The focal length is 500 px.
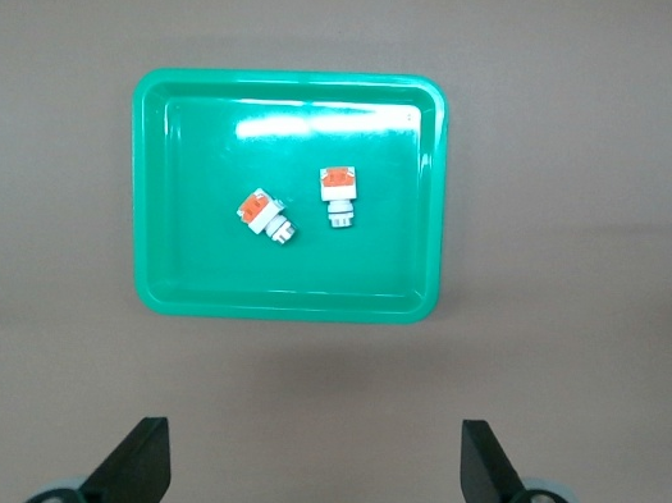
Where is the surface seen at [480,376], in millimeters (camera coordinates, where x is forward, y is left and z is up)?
(570, -167, -145)

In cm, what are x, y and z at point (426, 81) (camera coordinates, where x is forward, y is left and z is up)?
(51.0, -9.5, 17.7)

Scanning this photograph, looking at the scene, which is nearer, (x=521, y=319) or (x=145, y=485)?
(x=145, y=485)

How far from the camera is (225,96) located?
54.4 centimetres

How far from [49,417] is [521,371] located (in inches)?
22.12

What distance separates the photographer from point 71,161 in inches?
22.12

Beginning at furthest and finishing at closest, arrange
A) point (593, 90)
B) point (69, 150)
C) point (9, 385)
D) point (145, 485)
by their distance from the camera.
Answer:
point (9, 385) > point (69, 150) > point (593, 90) > point (145, 485)

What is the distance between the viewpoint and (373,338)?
571mm

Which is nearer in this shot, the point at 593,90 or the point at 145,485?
the point at 145,485

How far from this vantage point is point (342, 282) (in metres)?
0.57

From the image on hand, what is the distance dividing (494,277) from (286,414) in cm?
28.9

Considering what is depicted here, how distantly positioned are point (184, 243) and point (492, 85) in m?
0.38

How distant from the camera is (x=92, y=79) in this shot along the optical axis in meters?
0.55

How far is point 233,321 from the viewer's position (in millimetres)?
576

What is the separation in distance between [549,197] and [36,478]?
2.270ft

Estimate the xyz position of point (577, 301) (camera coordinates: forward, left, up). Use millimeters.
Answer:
(554, -275, -57)

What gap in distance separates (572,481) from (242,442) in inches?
15.53

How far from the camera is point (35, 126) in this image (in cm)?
55.9

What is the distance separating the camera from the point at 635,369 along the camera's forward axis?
1.841 ft

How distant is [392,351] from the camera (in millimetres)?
571

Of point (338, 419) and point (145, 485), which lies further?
point (338, 419)

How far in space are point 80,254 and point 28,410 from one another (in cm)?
20.3

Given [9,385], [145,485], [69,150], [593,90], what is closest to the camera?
[145,485]
